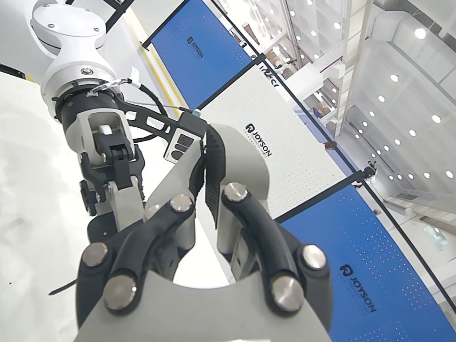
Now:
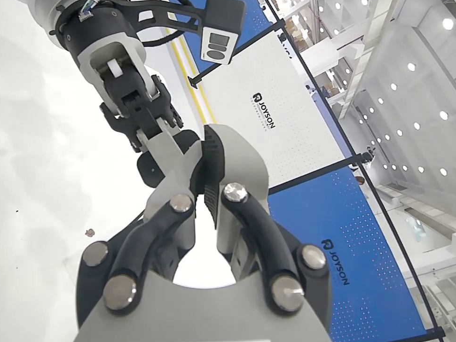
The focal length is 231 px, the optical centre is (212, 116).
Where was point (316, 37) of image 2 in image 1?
[298, 63]
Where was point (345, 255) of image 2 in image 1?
[366, 279]
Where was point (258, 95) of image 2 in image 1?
[251, 126]
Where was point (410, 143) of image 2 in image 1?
[410, 150]
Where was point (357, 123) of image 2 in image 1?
[353, 139]
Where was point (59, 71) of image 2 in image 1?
[53, 133]
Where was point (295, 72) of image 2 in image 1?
[282, 99]
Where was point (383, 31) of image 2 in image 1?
[360, 50]
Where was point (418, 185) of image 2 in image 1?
[428, 192]
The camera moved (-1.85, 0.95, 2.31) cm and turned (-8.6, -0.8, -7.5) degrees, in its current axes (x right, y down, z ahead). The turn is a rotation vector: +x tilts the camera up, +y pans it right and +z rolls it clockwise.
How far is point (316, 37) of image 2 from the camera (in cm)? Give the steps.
Same point in image 1: (298, 63)
Lens distortion: small
Without the rotation = (298, 63) rotated by (8.6, 0.8, 7.5) degrees = (314, 37)
Disparity in x = 314 − 316 = -2 px, too small to triangulate
Depth by eye ≈ 549.9 cm
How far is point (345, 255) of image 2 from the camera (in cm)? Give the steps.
Same point in image 1: (366, 279)
Lens distortion: too large to triangulate
Depth by eye ≈ 143.2 cm
